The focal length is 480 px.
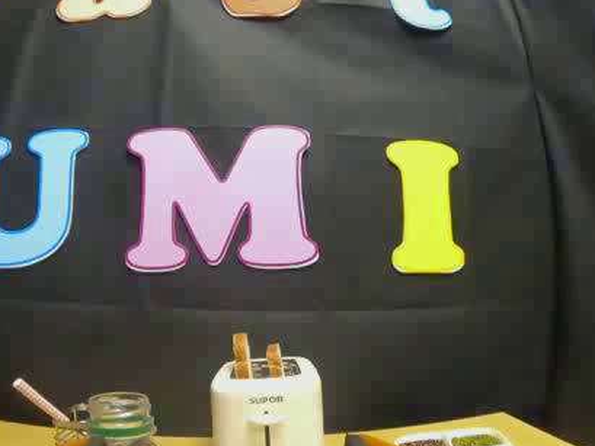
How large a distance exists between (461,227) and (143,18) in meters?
0.84

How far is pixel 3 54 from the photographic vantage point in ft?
2.90

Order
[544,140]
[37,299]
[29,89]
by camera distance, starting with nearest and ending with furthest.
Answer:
[37,299] < [29,89] < [544,140]

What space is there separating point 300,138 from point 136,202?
33.2 cm

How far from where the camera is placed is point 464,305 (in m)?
0.85

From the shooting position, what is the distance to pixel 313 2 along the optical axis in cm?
99.7

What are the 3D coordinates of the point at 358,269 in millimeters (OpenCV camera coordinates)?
(109, 93, 836)

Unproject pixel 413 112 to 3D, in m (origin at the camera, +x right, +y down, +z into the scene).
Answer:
(0.243, -0.260, 0.940)

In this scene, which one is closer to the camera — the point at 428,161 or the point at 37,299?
the point at 37,299

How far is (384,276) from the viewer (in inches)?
33.04

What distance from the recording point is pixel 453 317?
2.759ft

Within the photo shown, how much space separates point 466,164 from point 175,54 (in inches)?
25.52

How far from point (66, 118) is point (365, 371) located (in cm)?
79.7

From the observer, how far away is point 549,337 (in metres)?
0.87

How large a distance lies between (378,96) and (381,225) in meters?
0.31

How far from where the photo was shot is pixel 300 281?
817 mm

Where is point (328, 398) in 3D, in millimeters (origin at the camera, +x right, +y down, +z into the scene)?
(60, 348, 776)

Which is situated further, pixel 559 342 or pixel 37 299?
pixel 559 342

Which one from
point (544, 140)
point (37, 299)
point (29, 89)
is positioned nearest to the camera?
point (37, 299)

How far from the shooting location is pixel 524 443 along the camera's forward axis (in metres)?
0.54

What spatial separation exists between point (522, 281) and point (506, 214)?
156 millimetres

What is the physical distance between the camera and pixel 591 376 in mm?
791
